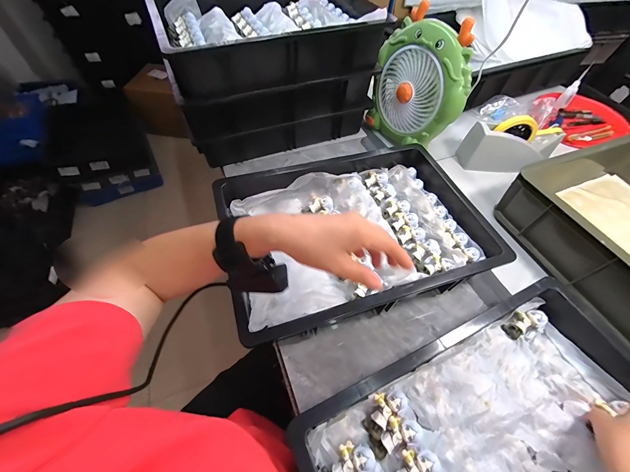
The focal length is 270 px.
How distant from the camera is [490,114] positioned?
827 mm

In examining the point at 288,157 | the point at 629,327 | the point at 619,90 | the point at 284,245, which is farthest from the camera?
the point at 619,90

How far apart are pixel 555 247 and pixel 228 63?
71.2 cm

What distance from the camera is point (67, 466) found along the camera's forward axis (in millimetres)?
150

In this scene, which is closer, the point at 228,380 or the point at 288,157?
the point at 228,380

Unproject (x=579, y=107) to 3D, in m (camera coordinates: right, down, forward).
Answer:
(0.821, -0.401, 0.842)

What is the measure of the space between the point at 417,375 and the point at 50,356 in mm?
409

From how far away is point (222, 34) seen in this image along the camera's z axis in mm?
594

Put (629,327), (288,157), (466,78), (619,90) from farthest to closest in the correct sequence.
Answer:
(619,90), (288,157), (466,78), (629,327)

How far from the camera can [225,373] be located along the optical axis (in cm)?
56.7

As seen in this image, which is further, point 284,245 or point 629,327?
point 629,327

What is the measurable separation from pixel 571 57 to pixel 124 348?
1334mm

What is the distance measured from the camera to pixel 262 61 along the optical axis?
0.56m

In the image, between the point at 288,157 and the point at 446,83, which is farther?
the point at 288,157

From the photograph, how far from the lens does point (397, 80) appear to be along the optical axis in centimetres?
67.7

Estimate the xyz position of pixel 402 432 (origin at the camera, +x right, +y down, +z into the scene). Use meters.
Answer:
(0.108, 0.243, 0.335)

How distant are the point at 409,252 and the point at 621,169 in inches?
24.46

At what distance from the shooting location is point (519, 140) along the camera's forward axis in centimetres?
65.2

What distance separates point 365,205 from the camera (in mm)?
543

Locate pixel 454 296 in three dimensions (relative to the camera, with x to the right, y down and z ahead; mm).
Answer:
(264, 114, 511)

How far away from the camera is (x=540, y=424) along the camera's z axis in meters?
0.36

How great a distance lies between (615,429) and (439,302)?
236mm

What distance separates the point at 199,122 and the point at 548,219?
732 millimetres
